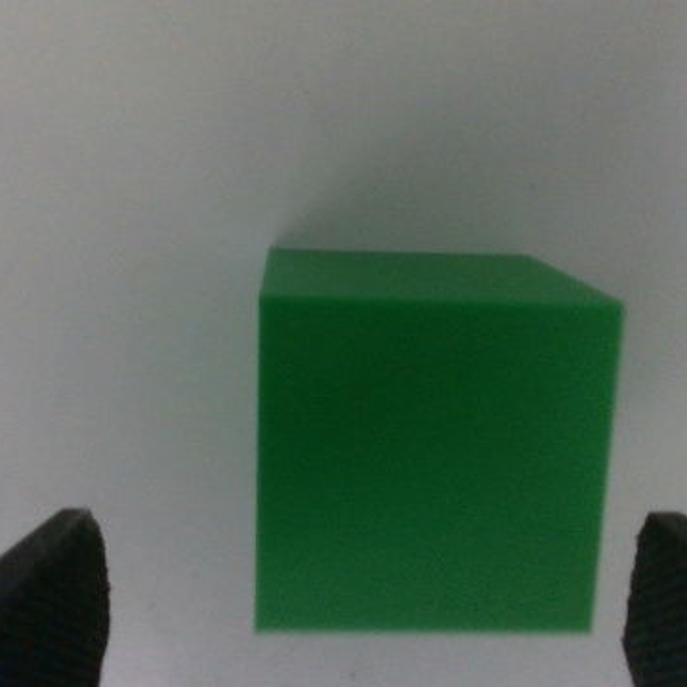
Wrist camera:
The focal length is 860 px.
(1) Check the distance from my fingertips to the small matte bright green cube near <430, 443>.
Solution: 0.021 metres.
